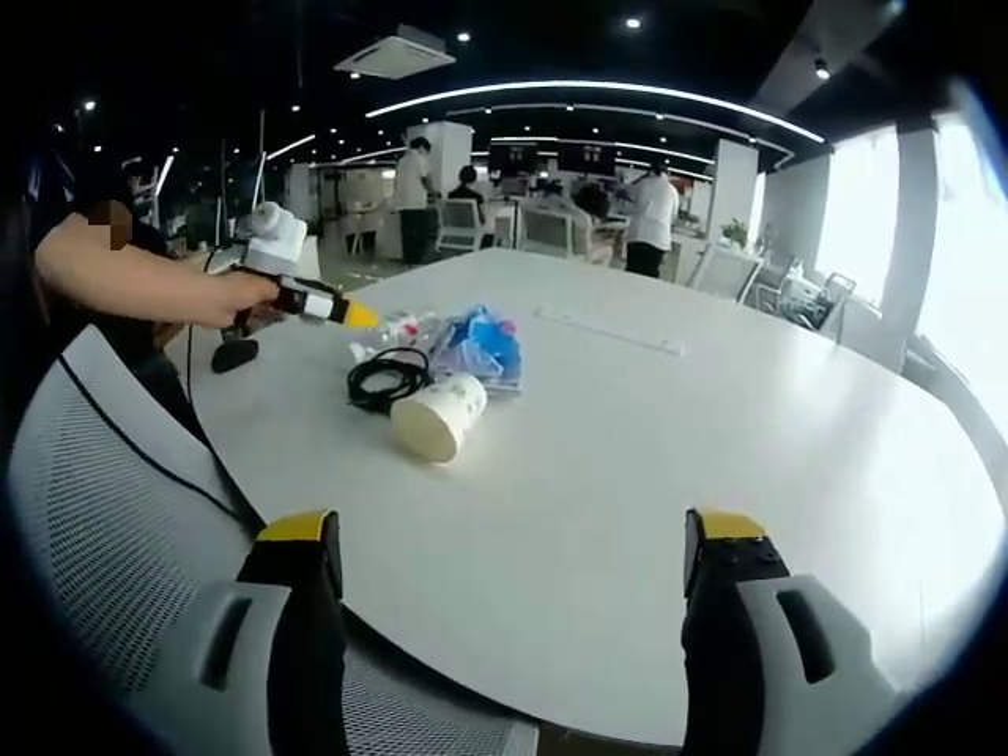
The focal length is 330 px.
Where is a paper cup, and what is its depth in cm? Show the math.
Pixel: (432, 421)
Endpoints: (411, 395), (467, 428)
Size in pixels = sqrt((467 - 411)^2 + (428 - 395)^2) = 65 px
Real size: about 5.9 cm
Depth = focal length * real size / size in pixels = 330 * 5.9 / 65 = 30.0 cm
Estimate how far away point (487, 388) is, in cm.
39.8
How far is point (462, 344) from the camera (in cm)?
41.1
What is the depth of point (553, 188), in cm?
309.8
